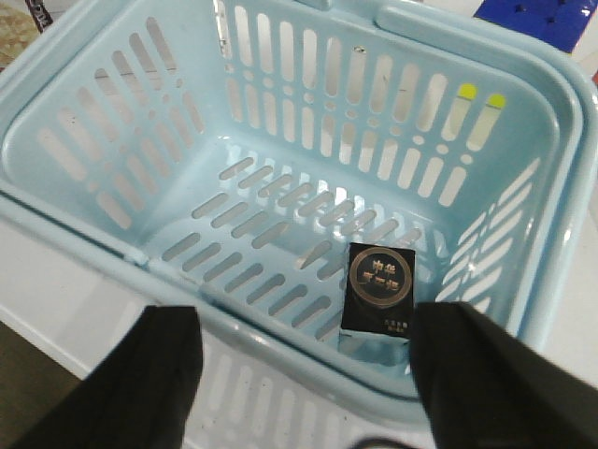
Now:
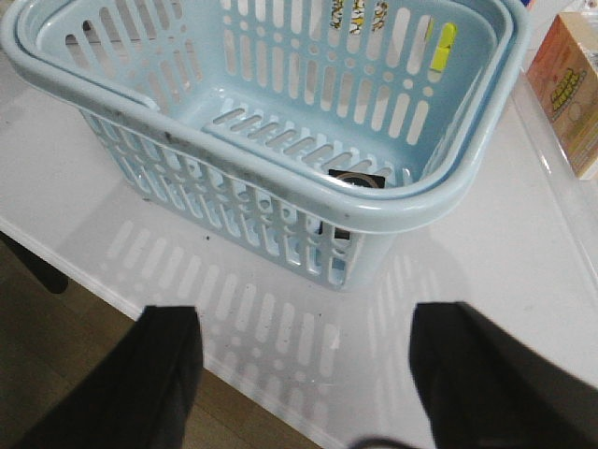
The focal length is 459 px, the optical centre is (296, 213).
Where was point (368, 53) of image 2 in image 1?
[394, 115]
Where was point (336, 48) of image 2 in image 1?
[357, 106]
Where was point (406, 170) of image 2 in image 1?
[439, 233]
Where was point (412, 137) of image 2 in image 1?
[445, 199]
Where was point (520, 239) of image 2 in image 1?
[572, 316]
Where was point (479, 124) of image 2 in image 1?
[547, 279]
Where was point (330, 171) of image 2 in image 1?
[351, 245]
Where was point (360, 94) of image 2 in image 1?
[384, 150]
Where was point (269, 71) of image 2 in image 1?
[279, 122]
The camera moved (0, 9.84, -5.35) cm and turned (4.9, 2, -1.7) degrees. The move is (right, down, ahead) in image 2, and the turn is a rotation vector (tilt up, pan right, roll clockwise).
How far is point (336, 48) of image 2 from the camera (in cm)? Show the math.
Same point in image 1: (357, 106)
Lens distortion: small
Corrected for the turn = (357, 106) rotated by (-4.9, -2, 1.7) degrees = (342, 149)
Disparity in y = 149 − 48 = 101 px
Pixels from centre = 149 − 213 = -64 px
Depth = (focal length × move down − pixels from centre × move ahead) ÷ disparity = (459 × 9.84 − (-64) × (-5.35)) ÷ 101 = (4516.56 − 342.4) ÷ 101 = 4174.16 ÷ 101 = 41.3 cm
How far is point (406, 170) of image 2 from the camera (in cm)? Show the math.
Same point in image 1: (439, 233)
Lens distortion: small
Corrected for the turn = (439, 233) rotated by (-4.9, -2, 1.7) degrees = (421, 276)
Disparity in y = 276 − 170 = 106 px
Pixels from centre = 276 − 213 = 63 px
Depth = (focal length × move down − pixels from centre × move ahead) ÷ disparity = (459 × 9.84 − 63 × (-5.35)) ÷ 106 = (4516.56 − (-337.05)) ÷ 106 = 4853.61 ÷ 106 = 45.8 cm
